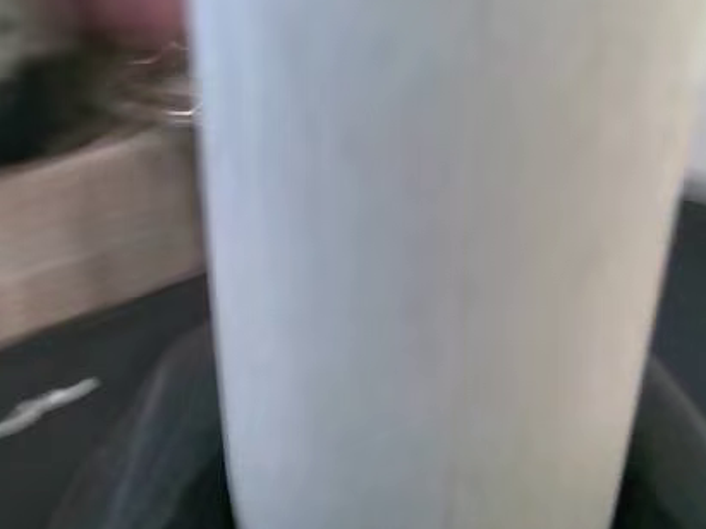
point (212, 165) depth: 5.5 cm
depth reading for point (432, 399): 5.2 cm
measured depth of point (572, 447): 5.5 cm
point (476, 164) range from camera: 5.0 cm
